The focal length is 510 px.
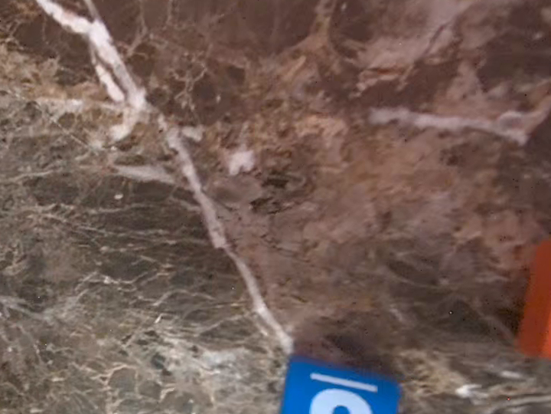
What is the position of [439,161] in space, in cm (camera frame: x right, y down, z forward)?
(4.5, -1.2, 17.3)

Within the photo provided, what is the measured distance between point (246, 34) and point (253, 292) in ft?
0.256

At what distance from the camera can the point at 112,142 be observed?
0.172m

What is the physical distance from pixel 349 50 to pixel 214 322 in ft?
0.295

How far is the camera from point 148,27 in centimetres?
17.6

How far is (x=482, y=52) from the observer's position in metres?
0.177

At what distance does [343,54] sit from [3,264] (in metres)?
0.131

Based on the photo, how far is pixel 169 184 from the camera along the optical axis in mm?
171

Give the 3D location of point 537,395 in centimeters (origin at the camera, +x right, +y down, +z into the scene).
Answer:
(7.0, 5.0, 16.6)

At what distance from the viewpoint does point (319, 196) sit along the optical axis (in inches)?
6.74

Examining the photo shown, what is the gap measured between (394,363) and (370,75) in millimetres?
82

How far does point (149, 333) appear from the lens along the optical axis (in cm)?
16.5

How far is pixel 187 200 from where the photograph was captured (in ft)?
0.559

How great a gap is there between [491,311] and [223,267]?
0.077m

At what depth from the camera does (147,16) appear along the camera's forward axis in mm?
177

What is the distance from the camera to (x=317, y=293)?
16.8 cm

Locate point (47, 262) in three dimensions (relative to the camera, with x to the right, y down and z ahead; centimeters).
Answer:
(-8.0, 1.8, 16.7)

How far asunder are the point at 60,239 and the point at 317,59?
0.331 ft
